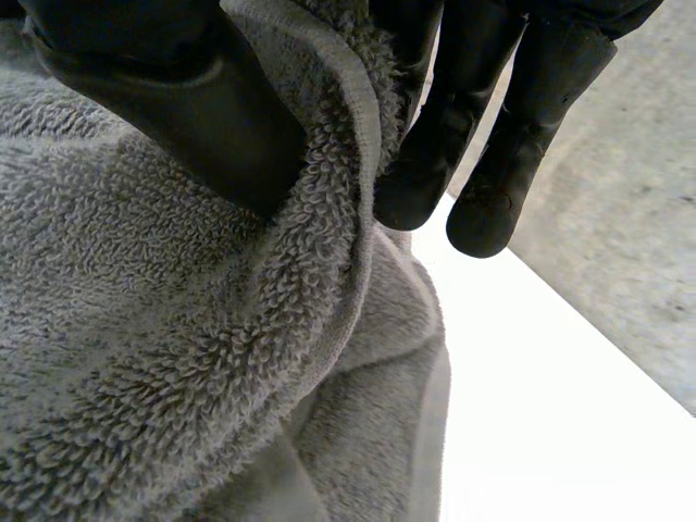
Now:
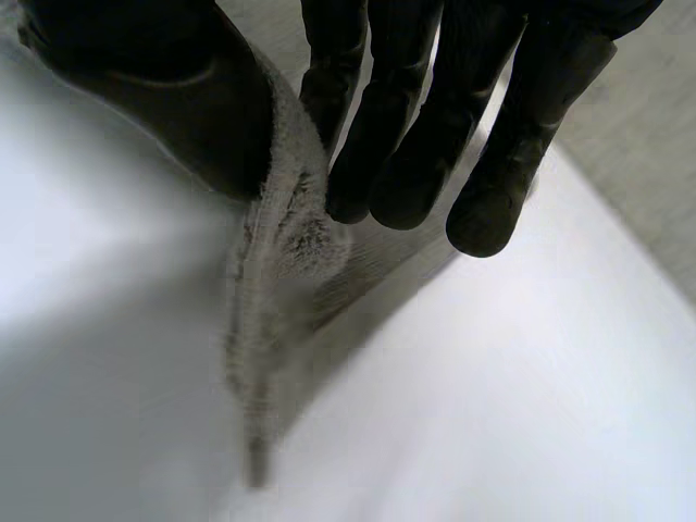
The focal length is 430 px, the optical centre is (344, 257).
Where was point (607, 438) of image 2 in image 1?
out of view
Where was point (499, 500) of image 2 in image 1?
out of view
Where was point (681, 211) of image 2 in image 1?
out of view
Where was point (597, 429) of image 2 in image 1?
out of view
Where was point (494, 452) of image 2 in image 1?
out of view
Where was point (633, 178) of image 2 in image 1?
out of view
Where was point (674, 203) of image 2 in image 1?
out of view
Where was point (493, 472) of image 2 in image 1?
out of view
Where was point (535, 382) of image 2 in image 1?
out of view
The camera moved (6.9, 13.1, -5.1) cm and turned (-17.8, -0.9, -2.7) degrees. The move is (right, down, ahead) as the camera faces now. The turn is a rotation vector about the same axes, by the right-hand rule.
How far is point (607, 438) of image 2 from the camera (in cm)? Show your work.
Match in image 1: out of view, so can't triangulate
Estimated depth ≈ 26.8 cm
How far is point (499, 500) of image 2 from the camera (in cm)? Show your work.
Match in image 1: out of view, so can't triangulate
Estimated depth ≈ 20.0 cm
